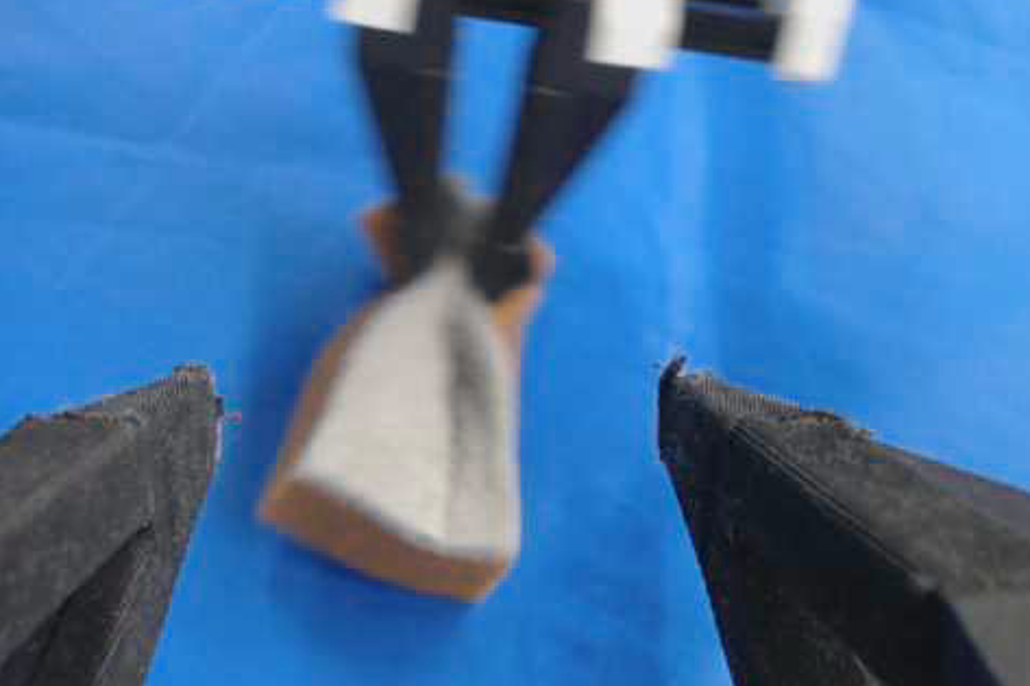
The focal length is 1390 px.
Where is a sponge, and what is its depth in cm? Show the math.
Location: (395, 478)
Edges: (383, 577), (418, 276)
Apparent size = sqrt((418 - 383)^2 + (577 - 276)^2) = 303 px
Real size ≈ 6.7 cm
Depth = focal length * real size / apparent size = 1390 * 6.7 / 303 = 30.7 cm
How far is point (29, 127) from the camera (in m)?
0.38
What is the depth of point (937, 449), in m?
0.37
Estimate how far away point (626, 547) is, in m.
0.34
